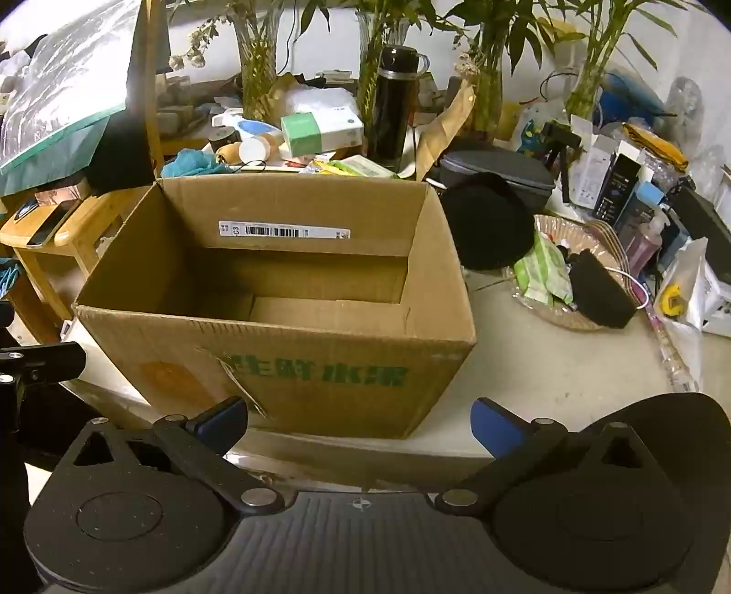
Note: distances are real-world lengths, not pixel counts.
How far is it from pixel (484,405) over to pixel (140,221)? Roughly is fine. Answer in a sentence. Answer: A string stretched from pixel (484,405) to pixel (140,221) would measure 30 cm.
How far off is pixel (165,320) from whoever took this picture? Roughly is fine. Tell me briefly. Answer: The z-distance from the camera to pixel (165,320) is 17 cm.
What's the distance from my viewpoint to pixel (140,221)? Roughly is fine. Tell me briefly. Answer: The z-distance from the camera to pixel (140,221) is 25 cm.
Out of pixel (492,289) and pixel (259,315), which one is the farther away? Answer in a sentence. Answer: Measured from the camera, the farther of pixel (492,289) and pixel (259,315) is pixel (492,289).
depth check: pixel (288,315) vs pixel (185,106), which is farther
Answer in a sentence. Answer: Checking pixel (288,315) against pixel (185,106), the farther from the camera turns out to be pixel (185,106).
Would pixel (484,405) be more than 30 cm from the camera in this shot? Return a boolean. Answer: False
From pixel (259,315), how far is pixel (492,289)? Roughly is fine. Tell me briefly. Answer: From pixel (259,315) to pixel (492,289) it is 30 cm.
